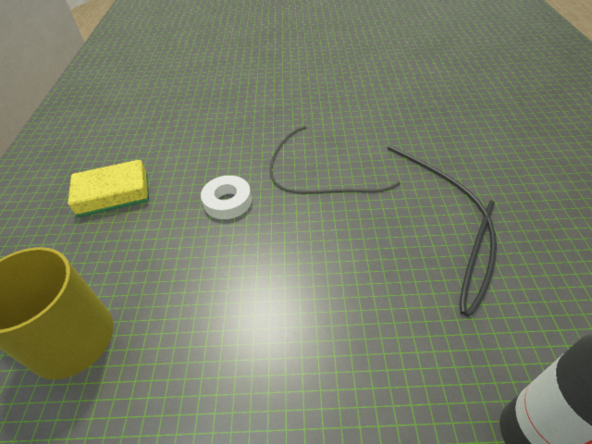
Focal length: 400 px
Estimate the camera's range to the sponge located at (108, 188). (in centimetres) 55.1
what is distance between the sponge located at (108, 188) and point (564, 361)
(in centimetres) 54.2
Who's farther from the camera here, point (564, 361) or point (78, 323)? point (78, 323)
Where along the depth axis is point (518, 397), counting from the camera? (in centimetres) 33.6
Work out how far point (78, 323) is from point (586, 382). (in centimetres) 40.8
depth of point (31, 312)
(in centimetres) 43.0
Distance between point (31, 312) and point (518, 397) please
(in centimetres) 48.5
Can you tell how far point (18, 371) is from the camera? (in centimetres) 41.3
